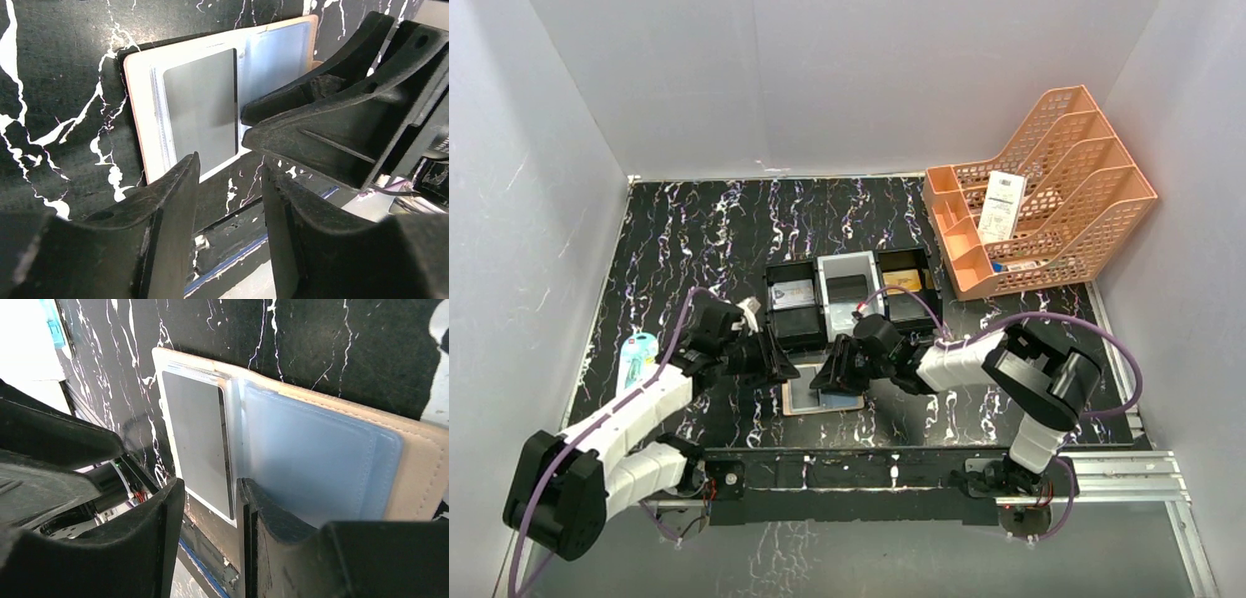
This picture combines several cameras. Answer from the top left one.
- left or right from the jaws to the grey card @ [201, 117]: Left.
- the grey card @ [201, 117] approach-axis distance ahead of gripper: 0.041 meters.
